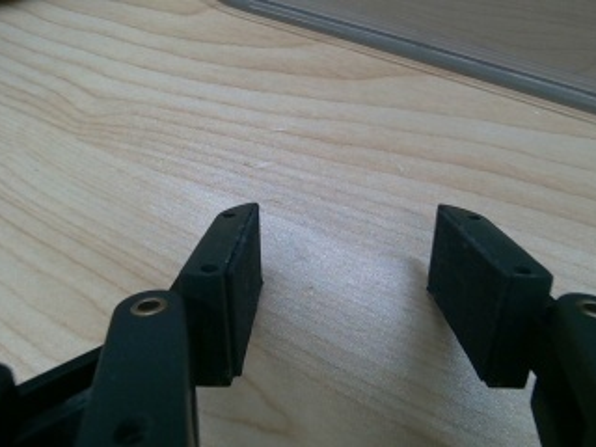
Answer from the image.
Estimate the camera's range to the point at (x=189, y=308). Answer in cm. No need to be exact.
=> 7 cm
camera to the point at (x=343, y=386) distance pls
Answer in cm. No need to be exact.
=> 9 cm
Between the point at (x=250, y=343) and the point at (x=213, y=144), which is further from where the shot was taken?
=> the point at (x=213, y=144)
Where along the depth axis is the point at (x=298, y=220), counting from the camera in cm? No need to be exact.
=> 12 cm
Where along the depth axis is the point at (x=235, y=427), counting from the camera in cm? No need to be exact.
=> 9 cm
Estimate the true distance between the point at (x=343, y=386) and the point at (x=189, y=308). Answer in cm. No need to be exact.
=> 5 cm
